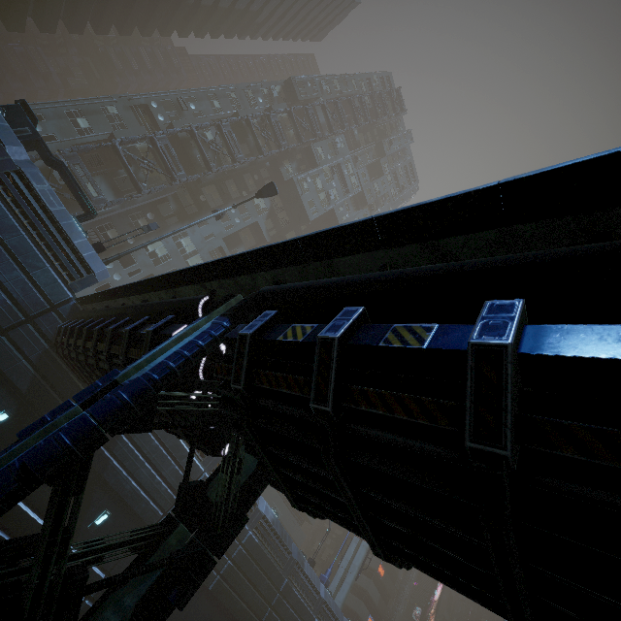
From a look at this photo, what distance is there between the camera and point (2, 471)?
324 centimetres

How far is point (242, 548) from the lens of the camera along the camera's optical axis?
66.9 feet

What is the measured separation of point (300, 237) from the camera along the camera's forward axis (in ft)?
13.9

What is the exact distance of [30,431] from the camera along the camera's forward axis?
3.90 metres

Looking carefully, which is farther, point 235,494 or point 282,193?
point 282,193

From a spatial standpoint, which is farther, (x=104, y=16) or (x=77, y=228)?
(x=104, y=16)

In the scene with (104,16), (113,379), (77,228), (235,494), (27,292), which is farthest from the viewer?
(104,16)

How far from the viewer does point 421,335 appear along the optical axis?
252cm

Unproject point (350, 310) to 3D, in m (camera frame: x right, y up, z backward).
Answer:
(0.41, 0.00, -3.14)

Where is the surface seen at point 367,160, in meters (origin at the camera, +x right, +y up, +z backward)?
(10.84, 28.62, -59.28)

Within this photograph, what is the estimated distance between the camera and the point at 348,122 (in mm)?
55719

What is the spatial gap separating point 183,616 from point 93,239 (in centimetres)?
2765

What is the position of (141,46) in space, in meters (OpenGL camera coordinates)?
(-31.76, 49.60, -58.25)

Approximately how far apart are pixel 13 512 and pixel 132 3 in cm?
5014

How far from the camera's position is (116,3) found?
3450cm

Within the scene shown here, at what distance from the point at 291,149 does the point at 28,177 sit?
1357 inches

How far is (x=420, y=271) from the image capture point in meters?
3.02

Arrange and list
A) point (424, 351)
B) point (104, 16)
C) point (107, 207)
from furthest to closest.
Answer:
point (104, 16) → point (107, 207) → point (424, 351)

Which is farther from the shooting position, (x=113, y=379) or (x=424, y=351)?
(x=113, y=379)

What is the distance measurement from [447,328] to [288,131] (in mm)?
46976

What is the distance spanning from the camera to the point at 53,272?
45.5 feet

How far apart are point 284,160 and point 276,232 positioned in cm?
959

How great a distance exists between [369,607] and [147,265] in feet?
192
